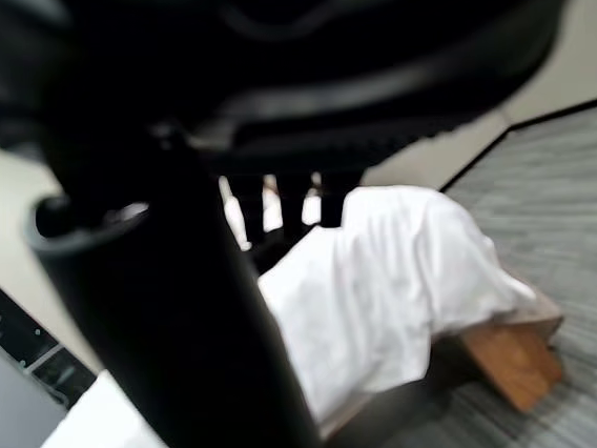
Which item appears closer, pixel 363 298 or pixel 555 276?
pixel 363 298

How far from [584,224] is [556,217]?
12.8 centimetres

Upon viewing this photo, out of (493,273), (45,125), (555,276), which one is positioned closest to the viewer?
(45,125)

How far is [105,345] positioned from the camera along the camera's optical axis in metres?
0.059

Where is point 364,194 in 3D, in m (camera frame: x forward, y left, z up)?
(0.707, -0.145, 0.066)

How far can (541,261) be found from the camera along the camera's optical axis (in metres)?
1.046

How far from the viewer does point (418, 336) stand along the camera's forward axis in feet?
1.996

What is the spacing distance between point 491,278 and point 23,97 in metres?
0.686

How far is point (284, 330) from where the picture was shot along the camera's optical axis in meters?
0.635

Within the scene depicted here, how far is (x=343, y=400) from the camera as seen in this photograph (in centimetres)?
63.5

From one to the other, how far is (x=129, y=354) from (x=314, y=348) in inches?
24.14

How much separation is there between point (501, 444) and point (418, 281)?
44.5 centimetres

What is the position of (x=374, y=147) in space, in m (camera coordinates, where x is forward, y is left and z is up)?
(0.061, -0.015, 0.015)

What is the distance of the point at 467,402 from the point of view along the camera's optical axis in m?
0.838

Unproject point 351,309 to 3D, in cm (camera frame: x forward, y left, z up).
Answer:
(62.3, -10.4, -16.9)

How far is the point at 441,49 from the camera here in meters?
0.046

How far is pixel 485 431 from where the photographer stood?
0.748 metres

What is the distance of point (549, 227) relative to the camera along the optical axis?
45.03 inches

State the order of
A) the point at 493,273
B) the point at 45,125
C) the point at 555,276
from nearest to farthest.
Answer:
1. the point at 45,125
2. the point at 493,273
3. the point at 555,276

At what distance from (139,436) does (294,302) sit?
42.9 centimetres

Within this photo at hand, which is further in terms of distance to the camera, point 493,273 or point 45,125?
point 493,273

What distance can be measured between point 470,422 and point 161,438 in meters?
0.964

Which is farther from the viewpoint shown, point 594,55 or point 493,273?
point 594,55
